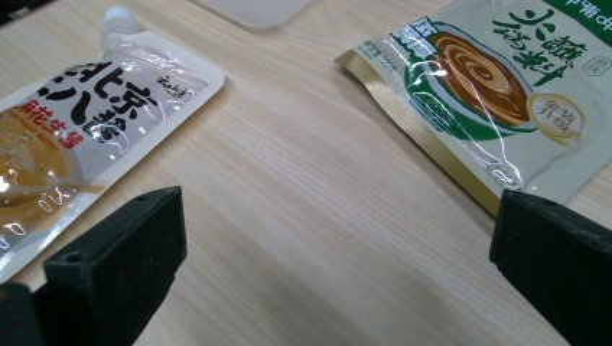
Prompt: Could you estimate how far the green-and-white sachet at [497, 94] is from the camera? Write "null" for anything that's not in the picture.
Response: I'd say 147 mm.

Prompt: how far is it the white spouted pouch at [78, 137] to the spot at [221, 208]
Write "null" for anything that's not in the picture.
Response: Around 75 mm, point to point.

